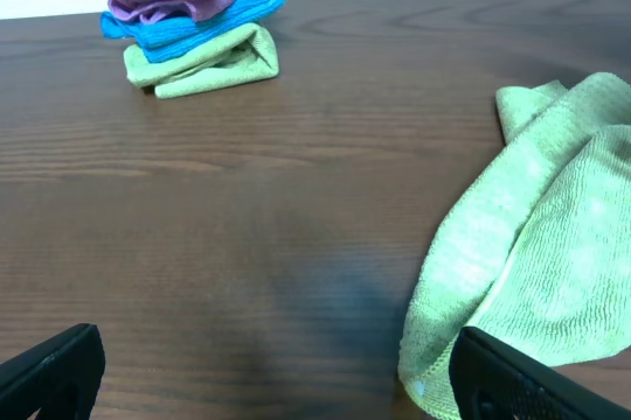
What is the up/down distance the TCP must travel in the tool frame to align with the green terry cloth @ (235, 60)? (in mm) -> A correction of 40 mm up.
The gripper must shift which way to line up with the green terry cloth @ (235, 60), left or right? -> Going by the photo, left.
